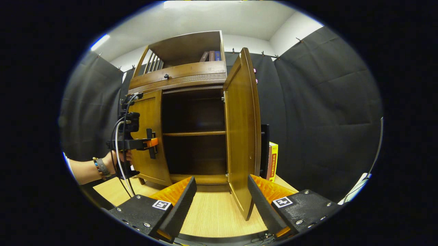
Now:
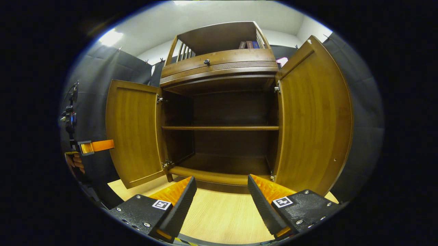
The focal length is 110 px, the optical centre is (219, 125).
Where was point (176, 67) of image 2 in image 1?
[141, 80]
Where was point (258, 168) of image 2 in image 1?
[218, 168]
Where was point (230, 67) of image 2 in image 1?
[187, 80]
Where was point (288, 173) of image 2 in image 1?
[234, 170]
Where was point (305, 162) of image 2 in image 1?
[239, 160]
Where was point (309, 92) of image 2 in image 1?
[236, 102]
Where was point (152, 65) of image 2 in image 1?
[123, 72]
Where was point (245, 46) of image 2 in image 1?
[207, 56]
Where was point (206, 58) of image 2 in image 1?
[167, 71]
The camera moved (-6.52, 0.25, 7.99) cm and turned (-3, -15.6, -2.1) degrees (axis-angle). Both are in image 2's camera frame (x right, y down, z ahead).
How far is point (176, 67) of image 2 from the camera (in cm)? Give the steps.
Match in image 1: (141, 80)
Lens distortion: too large to triangulate
Estimated depth ≈ 43.4 cm
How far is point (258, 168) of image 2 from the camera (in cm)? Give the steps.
Match in image 1: (218, 168)
Lens distortion: too large to triangulate
Estimated depth ≈ 54.7 cm
